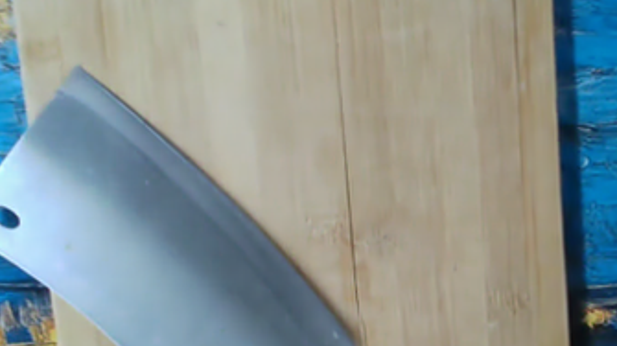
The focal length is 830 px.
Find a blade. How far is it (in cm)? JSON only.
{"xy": [135, 238], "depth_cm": 37.2}
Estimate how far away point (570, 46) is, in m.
0.388
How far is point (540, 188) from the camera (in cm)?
37.8
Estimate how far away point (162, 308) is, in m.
0.376
